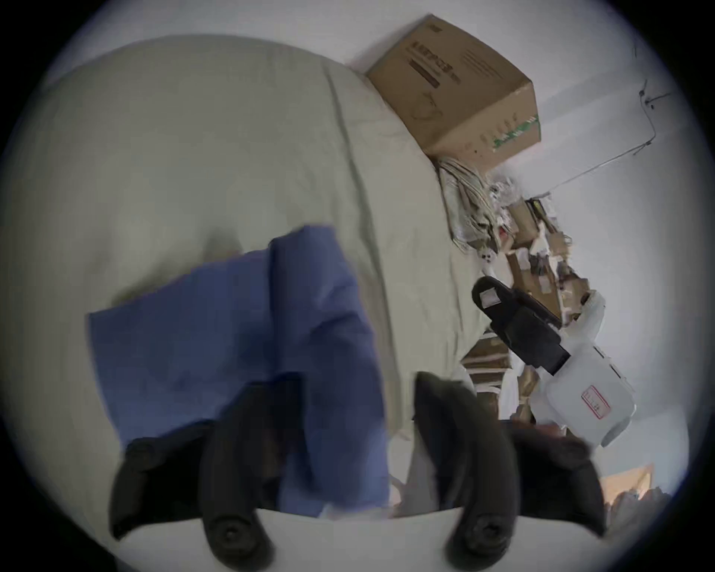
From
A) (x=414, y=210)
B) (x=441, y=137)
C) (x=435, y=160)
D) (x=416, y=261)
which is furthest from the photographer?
(x=435, y=160)

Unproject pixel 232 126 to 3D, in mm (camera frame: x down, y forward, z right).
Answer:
(-232, 211, -180)

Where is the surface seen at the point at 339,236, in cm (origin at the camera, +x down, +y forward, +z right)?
(-6.6, 26.8, -2.4)

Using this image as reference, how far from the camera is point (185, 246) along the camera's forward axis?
152 mm

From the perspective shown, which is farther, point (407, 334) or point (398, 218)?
point (398, 218)

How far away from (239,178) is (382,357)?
0.918ft

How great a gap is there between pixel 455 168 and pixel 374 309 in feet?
2.076

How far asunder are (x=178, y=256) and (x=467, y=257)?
603 millimetres

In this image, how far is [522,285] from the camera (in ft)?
2.855

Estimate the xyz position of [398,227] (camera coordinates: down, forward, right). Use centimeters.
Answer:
(-10.6, 36.1, 7.2)

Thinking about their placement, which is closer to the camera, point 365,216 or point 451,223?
point 365,216

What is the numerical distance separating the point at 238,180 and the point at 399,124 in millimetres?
644

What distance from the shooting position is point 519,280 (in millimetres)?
883

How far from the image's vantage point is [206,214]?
0.171 m

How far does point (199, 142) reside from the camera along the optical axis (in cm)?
17.7

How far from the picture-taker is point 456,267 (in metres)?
0.466

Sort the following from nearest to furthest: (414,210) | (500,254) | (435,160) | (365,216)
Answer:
(365,216) < (414,210) < (435,160) < (500,254)

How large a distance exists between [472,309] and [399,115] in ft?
2.495

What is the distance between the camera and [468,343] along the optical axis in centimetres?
40.5

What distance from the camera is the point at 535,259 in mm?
1210

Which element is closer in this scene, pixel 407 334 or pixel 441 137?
pixel 407 334

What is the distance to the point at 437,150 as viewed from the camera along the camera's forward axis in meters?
0.627

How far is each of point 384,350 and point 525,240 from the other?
1755 mm
